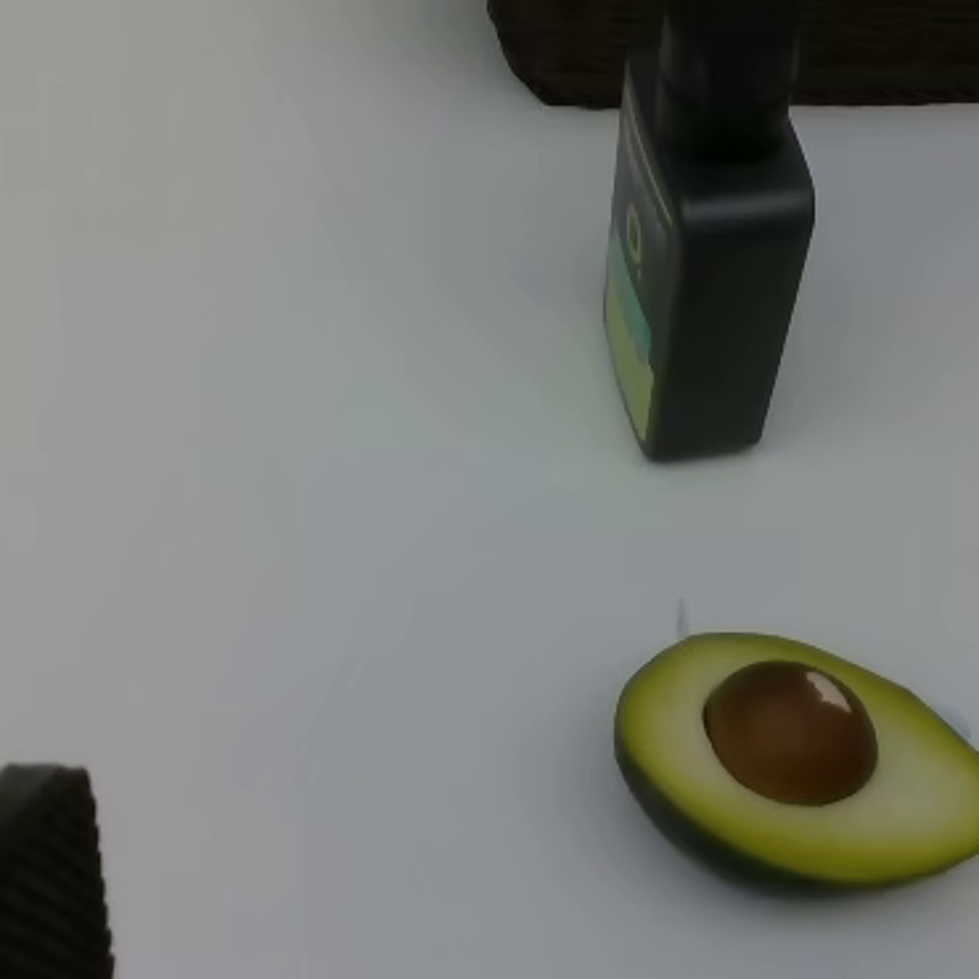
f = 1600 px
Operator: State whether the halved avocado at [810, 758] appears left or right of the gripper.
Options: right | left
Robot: right
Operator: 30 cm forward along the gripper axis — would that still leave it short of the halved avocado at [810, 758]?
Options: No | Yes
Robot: No
